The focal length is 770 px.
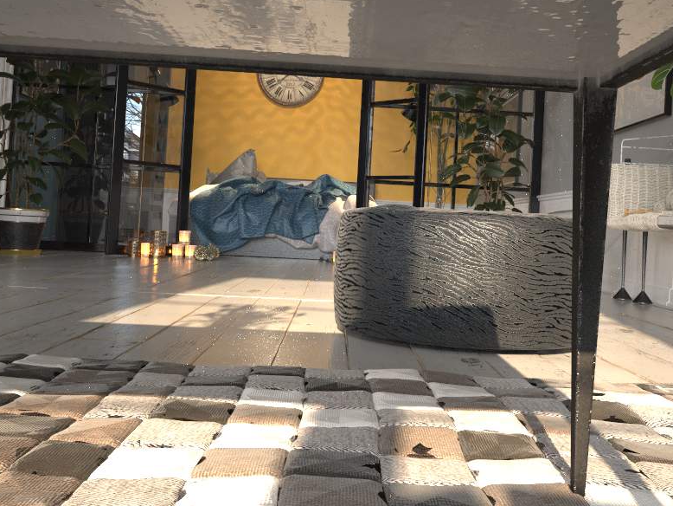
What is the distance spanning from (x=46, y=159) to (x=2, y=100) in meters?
0.51

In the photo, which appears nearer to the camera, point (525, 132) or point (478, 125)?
point (478, 125)

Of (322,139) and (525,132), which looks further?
(322,139)

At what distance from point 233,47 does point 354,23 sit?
16 centimetres

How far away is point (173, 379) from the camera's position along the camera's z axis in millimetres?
1308

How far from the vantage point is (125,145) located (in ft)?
17.6

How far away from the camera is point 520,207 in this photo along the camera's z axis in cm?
578

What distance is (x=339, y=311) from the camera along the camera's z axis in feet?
6.75

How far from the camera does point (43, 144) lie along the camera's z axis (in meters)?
5.44

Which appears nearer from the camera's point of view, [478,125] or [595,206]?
[595,206]

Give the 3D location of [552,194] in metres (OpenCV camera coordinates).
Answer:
(1.53, -0.41, 5.34)

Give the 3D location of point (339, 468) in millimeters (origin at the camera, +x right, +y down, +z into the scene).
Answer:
(4, 236, 862)

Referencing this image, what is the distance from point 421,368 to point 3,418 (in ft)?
2.79

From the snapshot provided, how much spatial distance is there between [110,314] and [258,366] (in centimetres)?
96

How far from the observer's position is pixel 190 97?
572cm

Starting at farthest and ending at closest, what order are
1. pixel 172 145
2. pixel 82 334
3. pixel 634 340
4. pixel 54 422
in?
pixel 172 145
pixel 634 340
pixel 82 334
pixel 54 422

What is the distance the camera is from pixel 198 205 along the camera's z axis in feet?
20.4

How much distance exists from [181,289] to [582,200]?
2.49 m

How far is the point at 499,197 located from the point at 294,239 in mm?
1664

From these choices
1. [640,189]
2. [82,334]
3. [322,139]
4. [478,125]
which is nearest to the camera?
[82,334]

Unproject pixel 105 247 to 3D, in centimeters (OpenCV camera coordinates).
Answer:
(-157, -4, 533)

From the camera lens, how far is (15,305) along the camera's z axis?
2369 millimetres

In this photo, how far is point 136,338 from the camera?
185 cm
